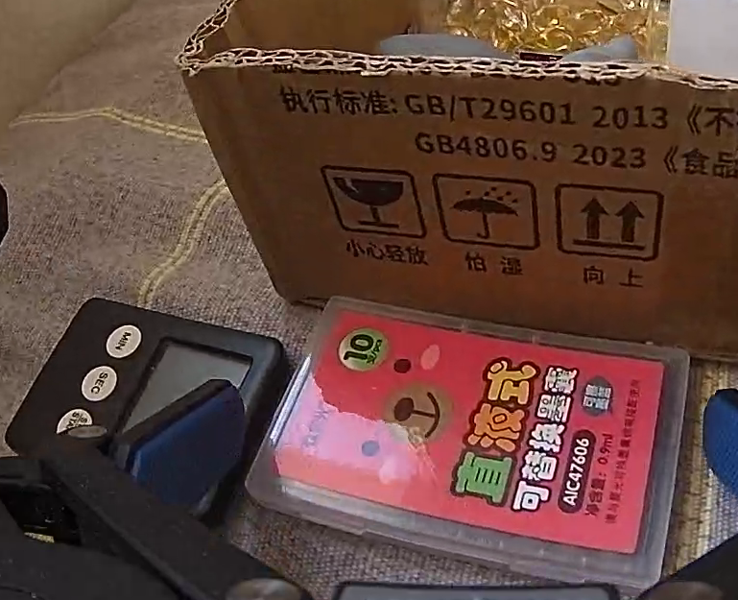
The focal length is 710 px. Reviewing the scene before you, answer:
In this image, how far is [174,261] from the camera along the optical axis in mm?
216

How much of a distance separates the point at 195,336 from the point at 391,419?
0.061 metres

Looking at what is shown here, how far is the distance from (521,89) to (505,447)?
0.241ft

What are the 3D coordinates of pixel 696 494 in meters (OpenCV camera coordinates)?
(0.069, 0.044, 0.139)

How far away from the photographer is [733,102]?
0.334ft

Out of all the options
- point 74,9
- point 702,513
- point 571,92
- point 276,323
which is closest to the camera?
point 571,92

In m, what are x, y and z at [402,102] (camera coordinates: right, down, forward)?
(0.006, -0.035, 0.125)

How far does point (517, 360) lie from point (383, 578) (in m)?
0.057

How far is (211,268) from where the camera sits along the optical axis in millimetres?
212

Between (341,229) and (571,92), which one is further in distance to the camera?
(341,229)

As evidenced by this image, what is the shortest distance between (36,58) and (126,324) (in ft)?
0.661

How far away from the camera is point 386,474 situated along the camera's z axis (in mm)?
149

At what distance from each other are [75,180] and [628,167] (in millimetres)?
198

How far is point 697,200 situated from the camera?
119 mm

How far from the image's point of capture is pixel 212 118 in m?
0.145

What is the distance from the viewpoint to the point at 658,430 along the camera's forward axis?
140mm

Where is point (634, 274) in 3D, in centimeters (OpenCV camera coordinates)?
(5.4, -0.5, 14.0)

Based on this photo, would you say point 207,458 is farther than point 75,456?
Yes

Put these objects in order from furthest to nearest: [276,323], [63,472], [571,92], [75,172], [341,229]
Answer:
[75,172], [276,323], [341,229], [571,92], [63,472]

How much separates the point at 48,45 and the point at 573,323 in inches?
11.67

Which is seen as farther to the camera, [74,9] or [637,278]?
[74,9]

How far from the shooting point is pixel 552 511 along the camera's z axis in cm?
13.5

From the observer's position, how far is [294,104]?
134mm
